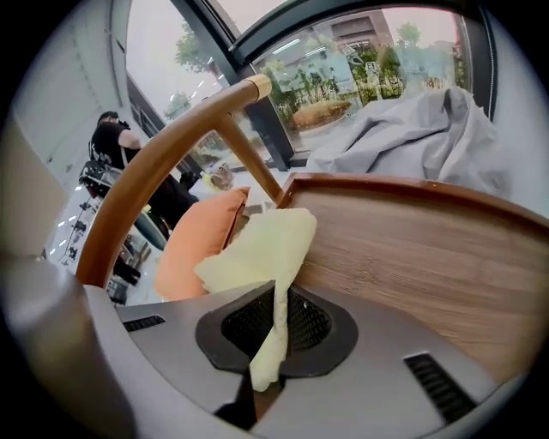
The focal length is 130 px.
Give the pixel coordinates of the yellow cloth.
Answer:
[260, 249]

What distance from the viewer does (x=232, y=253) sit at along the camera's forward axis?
5.30 inches

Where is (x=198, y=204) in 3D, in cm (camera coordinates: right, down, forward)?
(-38.7, -6.5, 55.7)

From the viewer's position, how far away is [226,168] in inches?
39.90

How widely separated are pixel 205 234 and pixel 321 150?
60.0 centimetres

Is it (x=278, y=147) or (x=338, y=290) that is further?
(x=278, y=147)

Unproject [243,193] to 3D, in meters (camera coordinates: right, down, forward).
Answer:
(-0.161, -0.109, 0.553)

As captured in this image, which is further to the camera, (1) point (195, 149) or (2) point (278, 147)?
(1) point (195, 149)

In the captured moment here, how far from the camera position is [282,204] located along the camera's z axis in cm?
15.3

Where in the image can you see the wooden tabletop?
(411, 248)

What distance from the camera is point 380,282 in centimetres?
7.5

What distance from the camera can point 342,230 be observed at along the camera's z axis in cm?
11.1

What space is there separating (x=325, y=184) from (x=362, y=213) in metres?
0.054

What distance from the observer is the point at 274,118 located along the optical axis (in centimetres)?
59.2

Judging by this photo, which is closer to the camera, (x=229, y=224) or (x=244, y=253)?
(x=244, y=253)

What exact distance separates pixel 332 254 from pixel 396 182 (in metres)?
0.092

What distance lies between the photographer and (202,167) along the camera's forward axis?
170.8cm

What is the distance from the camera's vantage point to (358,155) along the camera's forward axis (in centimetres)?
30.9

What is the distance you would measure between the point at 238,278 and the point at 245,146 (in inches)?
5.30
